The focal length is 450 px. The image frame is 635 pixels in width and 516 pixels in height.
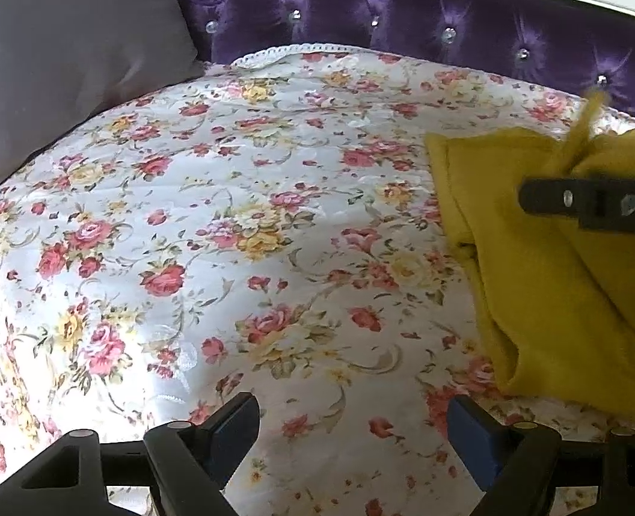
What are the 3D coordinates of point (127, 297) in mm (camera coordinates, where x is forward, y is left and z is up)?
(233, 106, -20)

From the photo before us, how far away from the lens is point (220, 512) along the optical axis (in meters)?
0.064

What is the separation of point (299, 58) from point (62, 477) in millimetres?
487

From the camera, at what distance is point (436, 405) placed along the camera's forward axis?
17.5 cm

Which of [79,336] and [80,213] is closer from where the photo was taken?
[79,336]

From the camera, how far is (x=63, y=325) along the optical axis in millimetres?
229

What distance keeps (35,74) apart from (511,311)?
40.5 cm

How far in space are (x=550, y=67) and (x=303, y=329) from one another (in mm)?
459

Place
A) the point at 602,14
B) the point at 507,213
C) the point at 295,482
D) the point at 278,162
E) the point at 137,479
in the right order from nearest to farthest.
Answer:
1. the point at 137,479
2. the point at 295,482
3. the point at 507,213
4. the point at 278,162
5. the point at 602,14

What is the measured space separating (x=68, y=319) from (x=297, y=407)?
0.154 meters

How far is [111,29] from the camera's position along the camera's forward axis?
1.181 feet

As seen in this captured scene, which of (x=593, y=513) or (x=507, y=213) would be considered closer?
(x=593, y=513)

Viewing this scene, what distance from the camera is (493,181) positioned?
291mm

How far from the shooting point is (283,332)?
0.697 feet

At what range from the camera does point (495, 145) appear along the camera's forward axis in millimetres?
335

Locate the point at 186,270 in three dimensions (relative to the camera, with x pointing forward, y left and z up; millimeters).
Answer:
(248, 74, -6)

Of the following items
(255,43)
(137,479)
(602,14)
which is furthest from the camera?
(255,43)

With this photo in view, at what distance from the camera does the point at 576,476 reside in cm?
7.7

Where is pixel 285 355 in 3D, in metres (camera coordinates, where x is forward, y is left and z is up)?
(0.194, 0.014, -0.042)

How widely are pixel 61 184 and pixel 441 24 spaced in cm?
45.5

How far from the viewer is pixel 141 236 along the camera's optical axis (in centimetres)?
26.9

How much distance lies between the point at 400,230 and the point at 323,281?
6.9 cm
